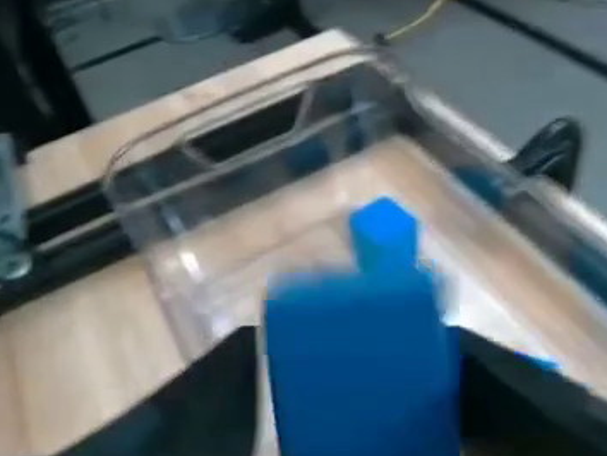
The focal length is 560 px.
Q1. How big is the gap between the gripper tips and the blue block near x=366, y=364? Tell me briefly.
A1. Straight-line range from the fingertips to the blue block near x=366, y=364: 2.0 centimeters.

